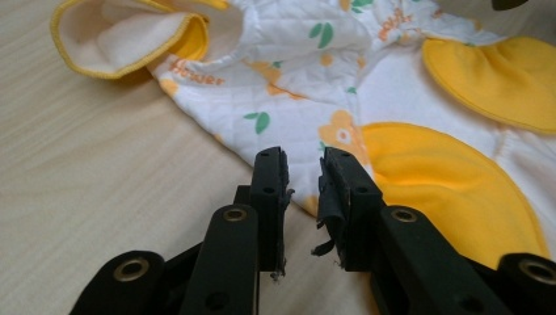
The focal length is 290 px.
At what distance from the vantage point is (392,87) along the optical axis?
6.77 inches

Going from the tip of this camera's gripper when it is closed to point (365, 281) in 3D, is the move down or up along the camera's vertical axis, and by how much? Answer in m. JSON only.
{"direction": "down", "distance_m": 0.045}

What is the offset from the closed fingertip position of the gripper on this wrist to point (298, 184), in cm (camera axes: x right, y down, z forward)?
(-0.1, 0.4, 0.6)

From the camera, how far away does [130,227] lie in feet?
0.403

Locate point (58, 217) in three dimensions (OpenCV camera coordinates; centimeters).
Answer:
(-9.5, 2.6, 12.2)

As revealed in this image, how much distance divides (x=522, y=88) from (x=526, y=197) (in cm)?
7.3

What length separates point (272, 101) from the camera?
15.5 cm

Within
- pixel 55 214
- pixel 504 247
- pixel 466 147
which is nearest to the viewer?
pixel 504 247

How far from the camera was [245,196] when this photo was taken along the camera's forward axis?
8.9 cm

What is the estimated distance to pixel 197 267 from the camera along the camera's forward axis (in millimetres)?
55

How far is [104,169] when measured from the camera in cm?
13.4

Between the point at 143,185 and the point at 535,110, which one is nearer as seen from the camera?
the point at 143,185

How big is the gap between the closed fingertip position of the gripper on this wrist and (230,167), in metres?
0.044

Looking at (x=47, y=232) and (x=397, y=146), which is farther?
(x=397, y=146)

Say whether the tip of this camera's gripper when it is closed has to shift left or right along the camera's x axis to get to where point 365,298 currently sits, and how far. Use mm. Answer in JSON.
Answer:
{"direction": "right", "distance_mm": 27}

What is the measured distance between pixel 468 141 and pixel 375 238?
0.120 metres

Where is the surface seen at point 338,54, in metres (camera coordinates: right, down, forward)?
(0.035, -0.059, 0.163)

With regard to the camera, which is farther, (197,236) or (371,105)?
(371,105)

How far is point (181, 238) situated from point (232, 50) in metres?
0.098

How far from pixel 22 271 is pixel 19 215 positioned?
0.024 metres

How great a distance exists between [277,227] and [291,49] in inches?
4.29

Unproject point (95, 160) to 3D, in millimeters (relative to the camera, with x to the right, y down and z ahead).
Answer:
(-88, 1, 136)

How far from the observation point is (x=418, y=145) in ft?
0.478

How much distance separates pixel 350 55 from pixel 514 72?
0.106 meters

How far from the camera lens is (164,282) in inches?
2.37

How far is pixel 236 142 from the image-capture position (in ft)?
0.465

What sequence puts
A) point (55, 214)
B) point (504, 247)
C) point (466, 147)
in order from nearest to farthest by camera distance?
1. point (504, 247)
2. point (55, 214)
3. point (466, 147)
